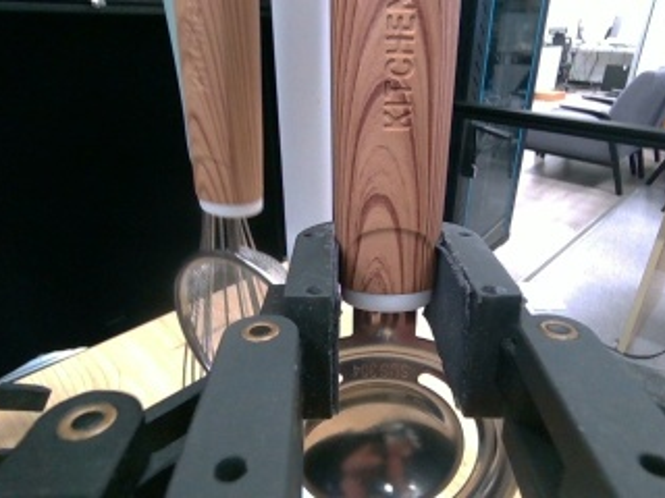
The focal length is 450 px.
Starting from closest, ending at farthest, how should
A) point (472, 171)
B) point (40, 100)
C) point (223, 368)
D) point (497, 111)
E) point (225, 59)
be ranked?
point (223, 368) → point (225, 59) → point (40, 100) → point (497, 111) → point (472, 171)

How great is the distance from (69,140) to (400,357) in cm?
115.4

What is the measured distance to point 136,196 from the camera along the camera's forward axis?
1.19 meters

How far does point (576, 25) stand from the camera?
4.01m

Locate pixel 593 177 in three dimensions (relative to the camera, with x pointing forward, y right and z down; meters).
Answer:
(3.068, 1.843, -0.506)

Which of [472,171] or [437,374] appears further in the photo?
[472,171]

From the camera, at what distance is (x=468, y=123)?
1.44 metres

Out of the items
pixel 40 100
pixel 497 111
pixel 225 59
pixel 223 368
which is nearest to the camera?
pixel 223 368

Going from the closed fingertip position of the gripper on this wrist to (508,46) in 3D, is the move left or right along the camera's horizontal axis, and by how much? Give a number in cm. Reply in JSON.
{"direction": "right", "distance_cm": 58.8}

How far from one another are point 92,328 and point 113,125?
55.1cm

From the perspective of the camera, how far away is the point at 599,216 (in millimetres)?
2452

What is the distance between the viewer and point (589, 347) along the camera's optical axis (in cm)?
6.5

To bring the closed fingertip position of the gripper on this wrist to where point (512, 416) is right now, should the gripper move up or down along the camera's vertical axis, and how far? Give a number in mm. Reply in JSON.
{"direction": "down", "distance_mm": 21}

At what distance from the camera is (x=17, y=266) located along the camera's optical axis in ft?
3.54

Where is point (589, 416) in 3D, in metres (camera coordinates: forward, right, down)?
(0.052, 0.031, 0.020)

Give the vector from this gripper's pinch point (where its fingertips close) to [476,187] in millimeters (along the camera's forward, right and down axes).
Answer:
(1611, 548, -244)

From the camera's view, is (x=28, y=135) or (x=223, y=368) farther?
(x=28, y=135)

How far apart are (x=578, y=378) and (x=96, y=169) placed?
1.22 m

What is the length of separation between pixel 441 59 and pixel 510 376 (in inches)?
2.29

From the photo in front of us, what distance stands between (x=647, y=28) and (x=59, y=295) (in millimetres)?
4424

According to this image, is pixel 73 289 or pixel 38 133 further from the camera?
pixel 73 289

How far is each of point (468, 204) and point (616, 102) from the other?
179.3cm

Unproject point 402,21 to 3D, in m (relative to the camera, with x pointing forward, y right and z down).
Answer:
(0.080, 0.013, -0.041)

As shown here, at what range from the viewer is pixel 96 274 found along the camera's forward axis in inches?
47.42

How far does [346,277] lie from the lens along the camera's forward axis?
0.319 ft

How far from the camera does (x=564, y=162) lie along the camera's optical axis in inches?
133.14

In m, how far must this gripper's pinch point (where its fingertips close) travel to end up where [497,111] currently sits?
1.10
